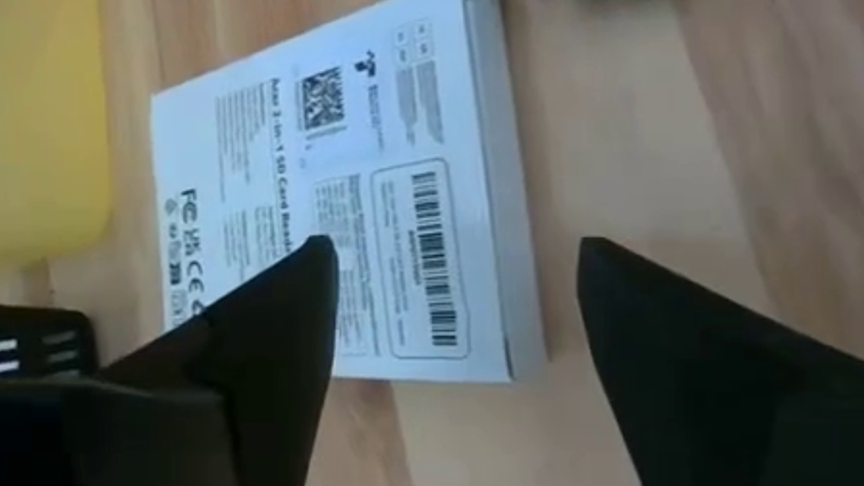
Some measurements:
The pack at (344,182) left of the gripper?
yes
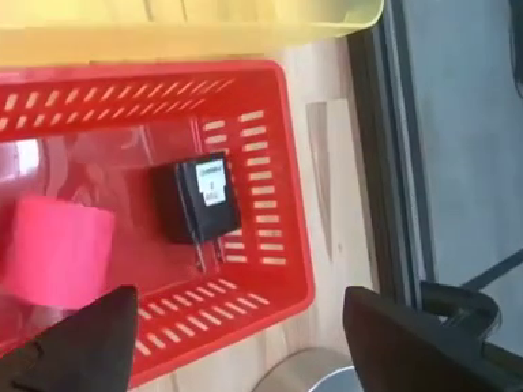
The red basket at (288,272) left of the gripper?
no
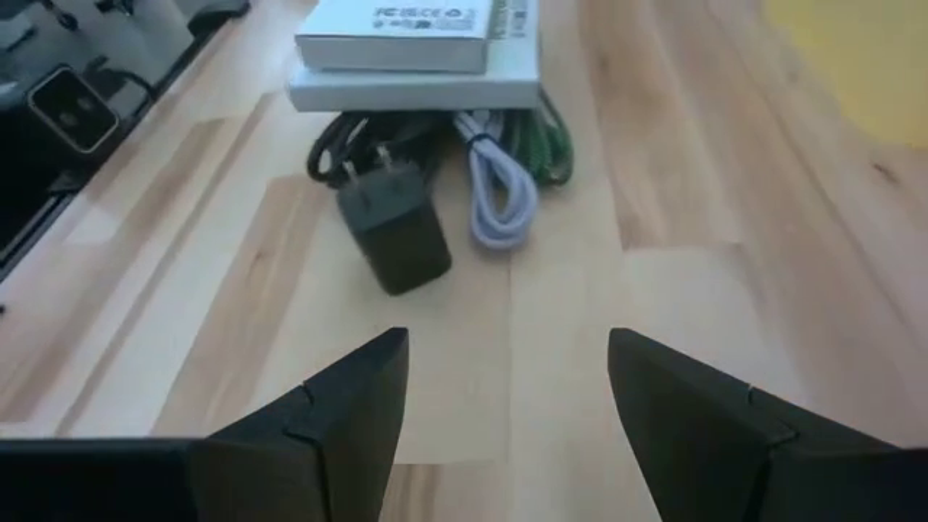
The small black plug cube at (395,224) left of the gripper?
yes
